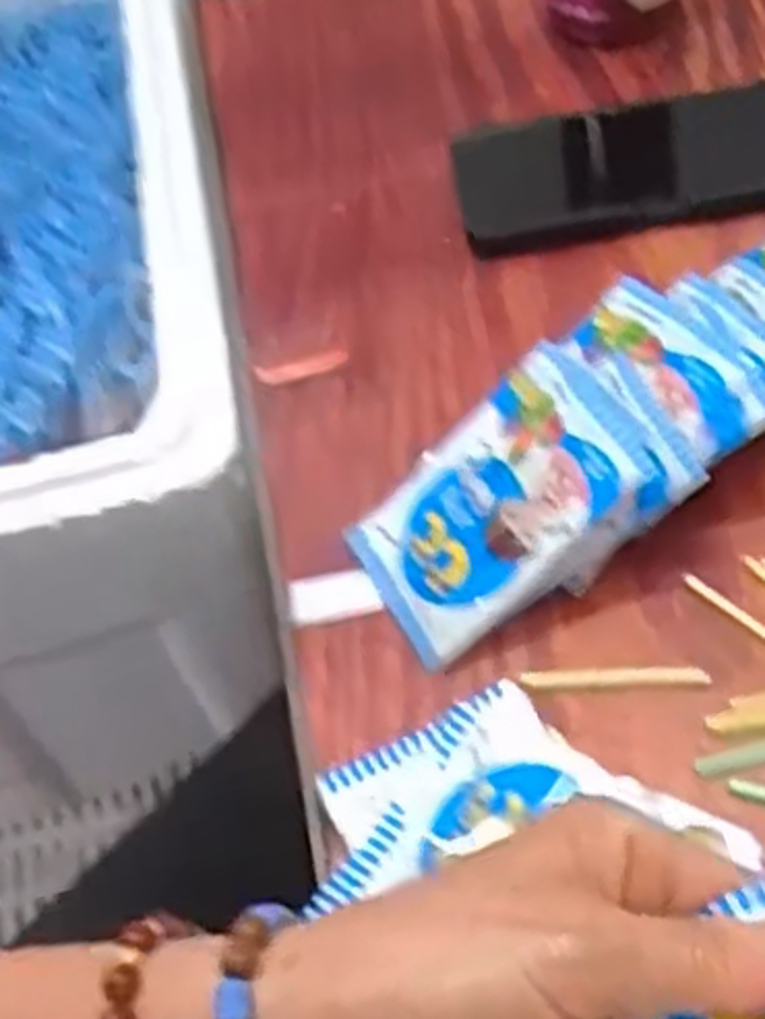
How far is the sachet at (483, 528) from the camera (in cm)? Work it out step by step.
Edge pixels: (392, 619), (617, 402)
Real size: about 10.9 cm
Size in pixels = sqrt((617 - 392)^2 + (619 - 402)^2) = 313 px
Focal length: about 1270 px
Depth = focal length * real size / size in pixels = 1270 * 10.9 / 313 = 44.2 cm
